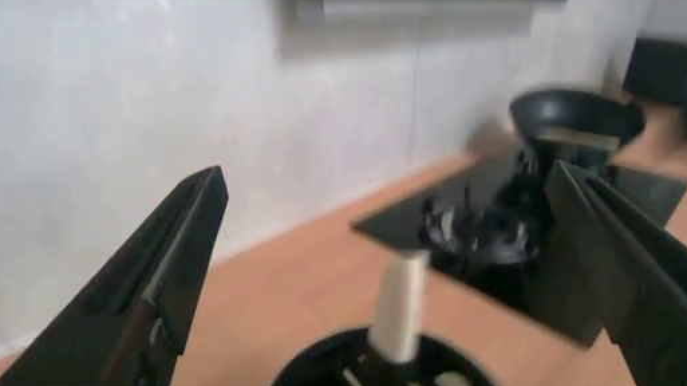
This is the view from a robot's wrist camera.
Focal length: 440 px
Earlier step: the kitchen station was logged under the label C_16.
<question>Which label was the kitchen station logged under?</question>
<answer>The kitchen station was logged under the label C_16.</answer>
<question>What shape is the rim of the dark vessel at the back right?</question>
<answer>Its rim is round, looking like an oval from this angle.</answer>
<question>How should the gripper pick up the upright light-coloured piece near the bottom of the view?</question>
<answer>Close the fingers gently on its two opposite sides and lift slowly straight up.</answer>
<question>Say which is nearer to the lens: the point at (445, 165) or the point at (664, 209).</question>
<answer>point at (664, 209)</answer>
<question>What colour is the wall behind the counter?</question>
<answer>The wall is a pale whitish grey.</answer>
